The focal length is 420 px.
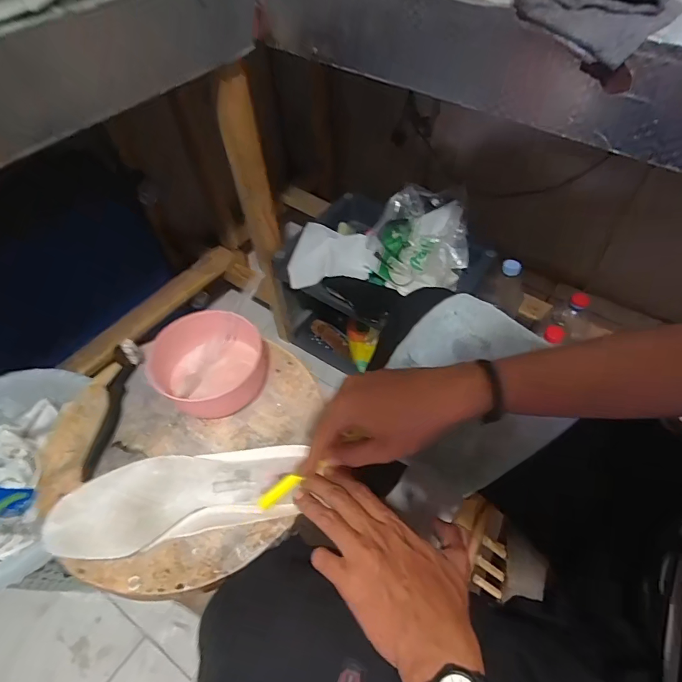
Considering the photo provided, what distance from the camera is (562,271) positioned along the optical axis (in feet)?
3.585

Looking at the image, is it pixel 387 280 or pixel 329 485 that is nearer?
pixel 329 485

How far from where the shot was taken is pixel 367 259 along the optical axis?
919 mm

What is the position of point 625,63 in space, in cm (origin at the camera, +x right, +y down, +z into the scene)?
(26.4, -25.6, 38.7)

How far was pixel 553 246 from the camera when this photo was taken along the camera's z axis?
104.2cm

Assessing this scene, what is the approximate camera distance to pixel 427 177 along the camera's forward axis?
1.283 m

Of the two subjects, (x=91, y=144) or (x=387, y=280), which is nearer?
(x=387, y=280)

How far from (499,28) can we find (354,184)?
110.9cm

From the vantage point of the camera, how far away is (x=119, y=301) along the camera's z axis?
4.135 ft

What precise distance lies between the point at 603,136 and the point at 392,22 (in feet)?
0.916

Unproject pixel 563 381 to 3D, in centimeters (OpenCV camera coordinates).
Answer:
(18.0, 3.3, 32.8)

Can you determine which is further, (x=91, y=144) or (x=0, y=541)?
(x=91, y=144)

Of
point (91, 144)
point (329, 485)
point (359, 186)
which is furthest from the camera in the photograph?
point (359, 186)

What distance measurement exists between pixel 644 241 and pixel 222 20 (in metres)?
0.928

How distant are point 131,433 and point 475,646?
0.374 m

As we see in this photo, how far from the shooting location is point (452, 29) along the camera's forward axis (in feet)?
1.559

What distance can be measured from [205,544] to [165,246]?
3.273ft

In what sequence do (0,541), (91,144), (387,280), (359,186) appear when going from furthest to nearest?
(359,186), (91,144), (387,280), (0,541)

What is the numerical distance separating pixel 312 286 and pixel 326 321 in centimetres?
24.6

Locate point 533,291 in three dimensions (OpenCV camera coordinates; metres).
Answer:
(0.556, -0.139, 1.189)

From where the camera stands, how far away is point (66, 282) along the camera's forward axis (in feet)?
3.924

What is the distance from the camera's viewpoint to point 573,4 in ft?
1.321

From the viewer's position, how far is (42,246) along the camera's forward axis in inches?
44.53
